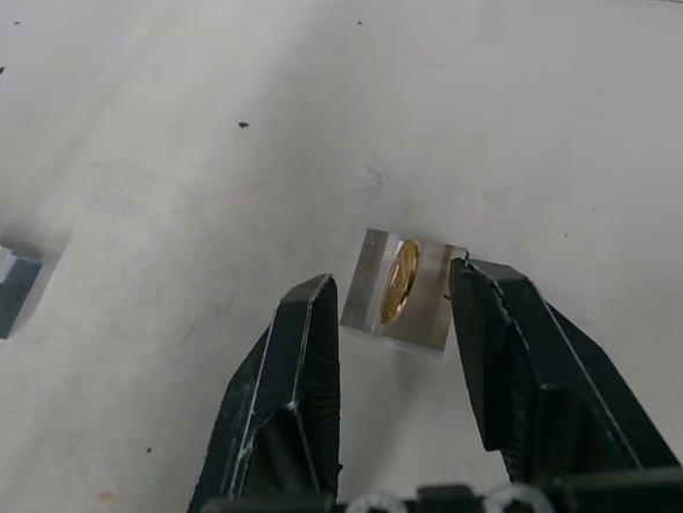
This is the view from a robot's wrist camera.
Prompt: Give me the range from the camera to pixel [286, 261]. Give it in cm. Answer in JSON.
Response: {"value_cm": 15.6}

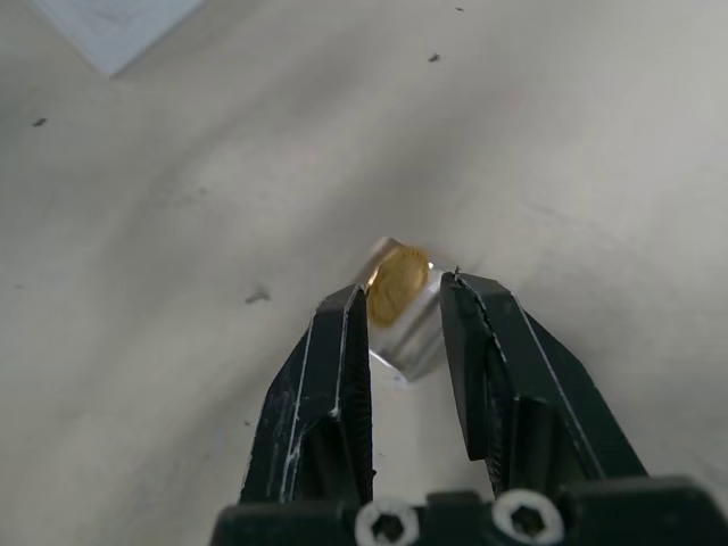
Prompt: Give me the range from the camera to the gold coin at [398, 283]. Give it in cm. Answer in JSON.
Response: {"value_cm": 12.6}

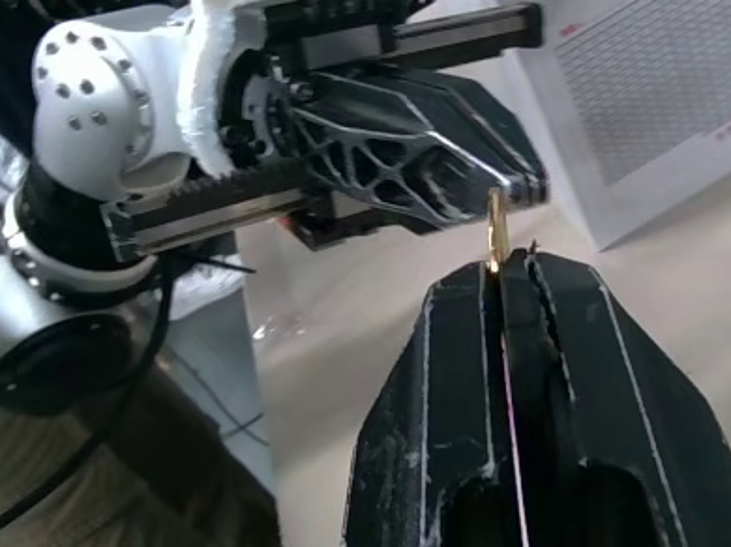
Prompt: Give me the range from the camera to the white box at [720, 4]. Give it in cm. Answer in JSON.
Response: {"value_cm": 30.5}

